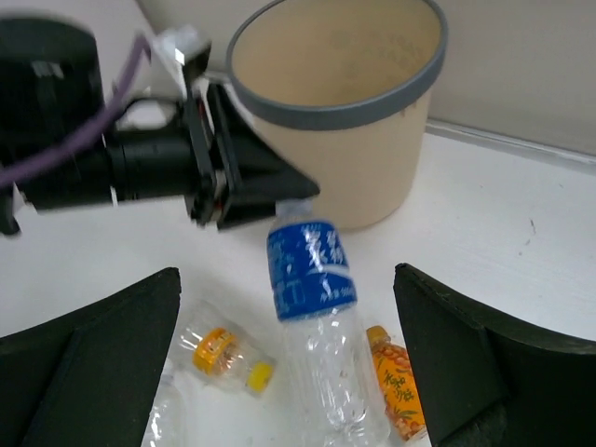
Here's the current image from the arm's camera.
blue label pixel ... (x=312, y=279)
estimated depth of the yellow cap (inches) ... 17.1
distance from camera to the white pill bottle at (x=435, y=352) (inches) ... can't see any white pill bottle
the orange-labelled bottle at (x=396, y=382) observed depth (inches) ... 14.8
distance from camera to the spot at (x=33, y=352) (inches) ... 2.8
